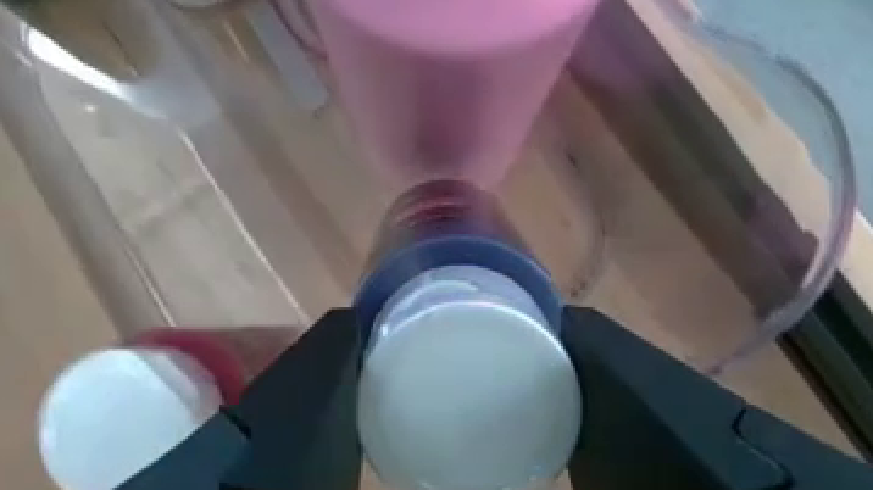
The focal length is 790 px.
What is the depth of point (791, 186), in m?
0.22
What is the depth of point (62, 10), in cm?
25.4
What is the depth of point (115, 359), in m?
0.14
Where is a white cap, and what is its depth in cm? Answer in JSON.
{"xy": [128, 403], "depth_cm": 13.3}
